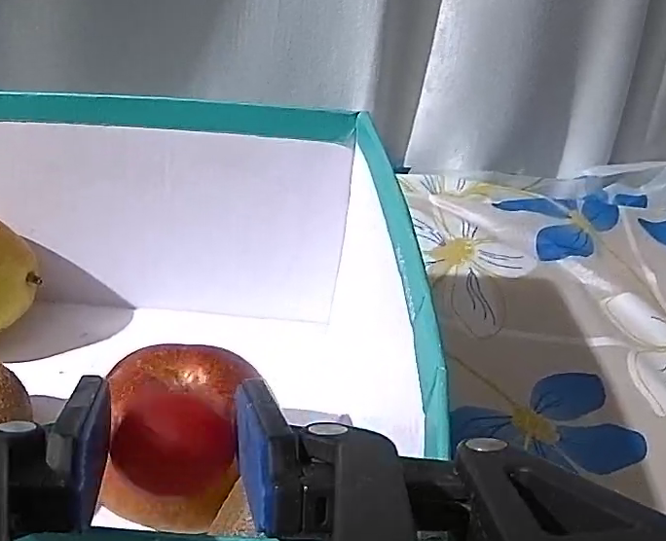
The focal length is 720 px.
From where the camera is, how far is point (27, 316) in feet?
1.06

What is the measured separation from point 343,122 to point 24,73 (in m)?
0.23

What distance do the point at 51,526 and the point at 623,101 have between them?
0.49m

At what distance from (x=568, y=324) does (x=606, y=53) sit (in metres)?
0.20

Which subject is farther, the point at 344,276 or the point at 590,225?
the point at 590,225

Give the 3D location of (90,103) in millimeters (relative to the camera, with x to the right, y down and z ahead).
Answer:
(-99, -69, 283)

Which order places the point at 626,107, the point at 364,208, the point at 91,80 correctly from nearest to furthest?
1. the point at 364,208
2. the point at 91,80
3. the point at 626,107

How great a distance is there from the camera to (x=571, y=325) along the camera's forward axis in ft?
1.22

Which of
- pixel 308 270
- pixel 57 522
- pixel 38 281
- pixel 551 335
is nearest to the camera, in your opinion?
pixel 57 522

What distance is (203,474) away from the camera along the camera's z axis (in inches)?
5.27

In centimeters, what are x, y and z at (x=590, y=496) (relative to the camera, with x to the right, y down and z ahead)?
(3.2, 2.7, 8.2)

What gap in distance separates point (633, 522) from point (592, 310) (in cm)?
32.6

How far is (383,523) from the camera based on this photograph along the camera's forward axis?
76 millimetres

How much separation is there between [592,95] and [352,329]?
0.29 m

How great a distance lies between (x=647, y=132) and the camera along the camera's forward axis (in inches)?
19.93

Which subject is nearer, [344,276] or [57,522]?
[57,522]

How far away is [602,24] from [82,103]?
34.3cm

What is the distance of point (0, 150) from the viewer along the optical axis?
291 millimetres

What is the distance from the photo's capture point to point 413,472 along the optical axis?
0.314ft

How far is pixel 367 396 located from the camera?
255 mm

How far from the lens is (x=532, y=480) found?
88mm

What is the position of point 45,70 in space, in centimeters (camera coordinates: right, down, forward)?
(-17.6, -12.5, 41.3)

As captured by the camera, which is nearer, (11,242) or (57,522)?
(57,522)
